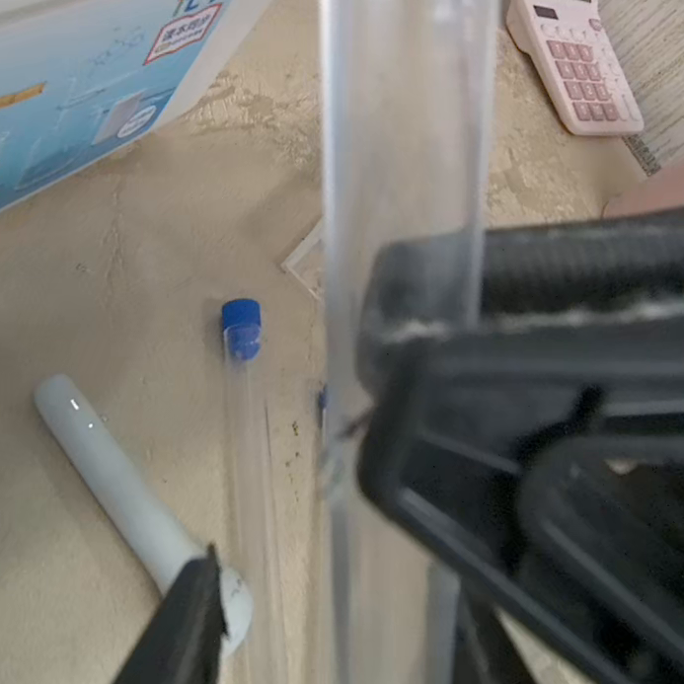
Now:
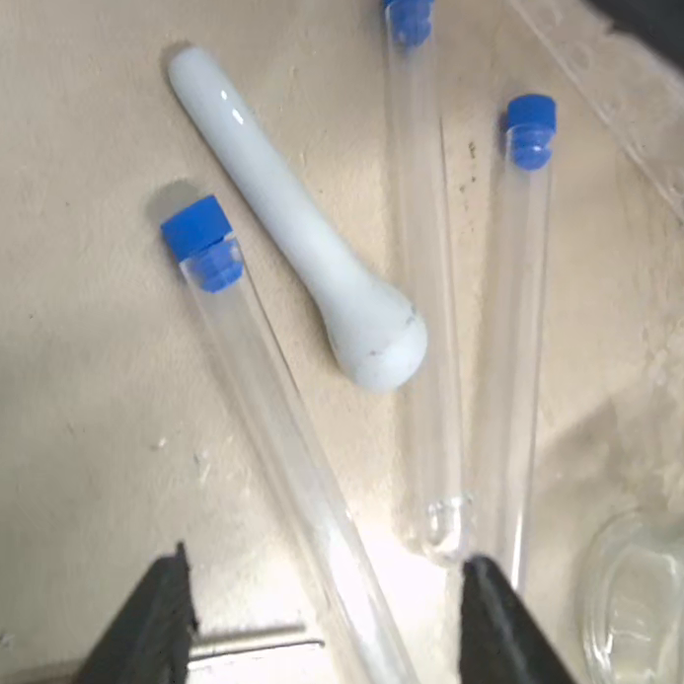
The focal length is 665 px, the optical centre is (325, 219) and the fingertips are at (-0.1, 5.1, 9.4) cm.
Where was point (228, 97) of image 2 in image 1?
[85, 413]
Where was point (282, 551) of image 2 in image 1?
out of view
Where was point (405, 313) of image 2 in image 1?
[232, 588]
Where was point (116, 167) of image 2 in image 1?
out of view
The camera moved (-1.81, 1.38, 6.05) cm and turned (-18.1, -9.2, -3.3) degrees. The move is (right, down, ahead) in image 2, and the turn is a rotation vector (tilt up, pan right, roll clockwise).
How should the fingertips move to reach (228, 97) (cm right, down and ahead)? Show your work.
Match in image 1: (85, 413)
Lens distortion: small, but non-square pixels can throw off triangulation
Depth ≈ 17.7 cm
Right of the camera ≈ -2.6 cm
Down from the camera ≈ -3.0 cm
Offset = (right, down, depth) - fingertips = (-2.6, -3.0, 17.7) - (-0.1, 5.1, 9.4) = (-2.5, -8.1, 8.3) cm
If I closed now, would that point be between the fingertips? no
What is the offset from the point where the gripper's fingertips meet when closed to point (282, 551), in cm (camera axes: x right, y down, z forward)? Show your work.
Match in image 1: out of view, so can't triangulate
Depth ≈ 16.5 cm
Right of the camera ≈ -1.1 cm
Down from the camera ≈ 7.7 cm
Offset = (right, down, depth) - fingertips = (-1.1, 7.7, 16.5) - (-0.1, 5.1, 9.4) = (-1.0, 2.6, 7.1) cm
If I closed now, would that point be between the fingertips? no
